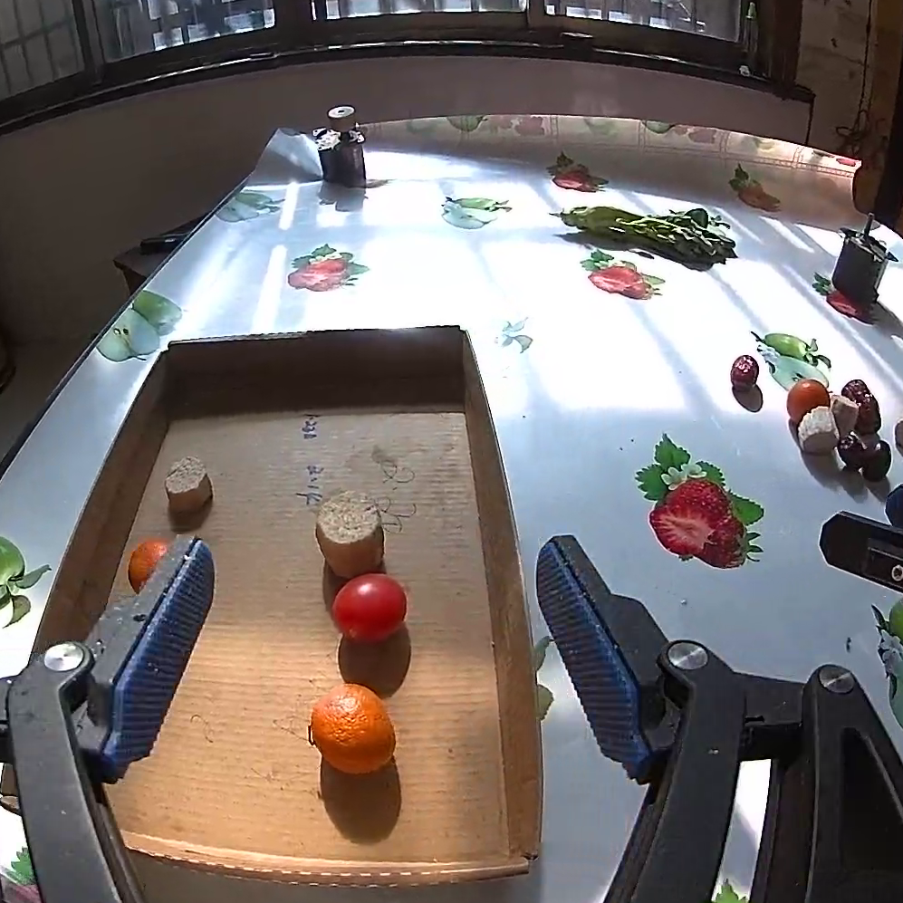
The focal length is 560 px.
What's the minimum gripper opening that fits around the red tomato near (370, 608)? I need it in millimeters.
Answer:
Probably around 30 millimeters.
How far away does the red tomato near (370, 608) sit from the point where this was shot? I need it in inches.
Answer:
8.4 inches.
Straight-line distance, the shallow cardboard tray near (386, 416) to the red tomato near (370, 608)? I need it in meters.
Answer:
About 0.142 meters, straight-line.
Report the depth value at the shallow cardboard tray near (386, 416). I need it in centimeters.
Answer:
33.5 centimeters, roughly.
